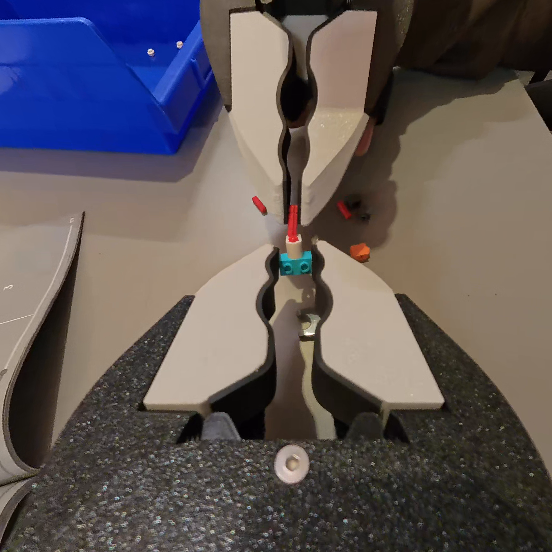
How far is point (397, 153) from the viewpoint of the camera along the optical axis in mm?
220

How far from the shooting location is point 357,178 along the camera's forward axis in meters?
0.21

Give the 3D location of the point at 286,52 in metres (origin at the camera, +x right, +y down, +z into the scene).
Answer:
(0.006, -0.097, 0.122)

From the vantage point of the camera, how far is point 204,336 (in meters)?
0.08

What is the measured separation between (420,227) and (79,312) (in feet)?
0.77

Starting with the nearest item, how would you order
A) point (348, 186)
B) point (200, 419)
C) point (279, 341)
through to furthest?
point (200, 419) → point (279, 341) → point (348, 186)

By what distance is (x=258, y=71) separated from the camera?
0.412 ft

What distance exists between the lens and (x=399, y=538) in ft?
0.14

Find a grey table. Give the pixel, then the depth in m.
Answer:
(472, 295), 0.162 m

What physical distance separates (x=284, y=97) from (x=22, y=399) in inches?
8.68

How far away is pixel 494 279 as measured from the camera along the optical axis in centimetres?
16.4

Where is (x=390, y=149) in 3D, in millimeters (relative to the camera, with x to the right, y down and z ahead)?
(94, -102, 223)

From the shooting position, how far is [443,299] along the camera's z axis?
164 millimetres

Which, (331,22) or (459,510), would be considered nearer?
(459,510)

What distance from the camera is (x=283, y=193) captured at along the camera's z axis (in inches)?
5.21

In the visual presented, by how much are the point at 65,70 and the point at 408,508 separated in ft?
0.91

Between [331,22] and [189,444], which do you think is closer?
[189,444]

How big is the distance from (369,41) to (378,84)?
1.8 centimetres
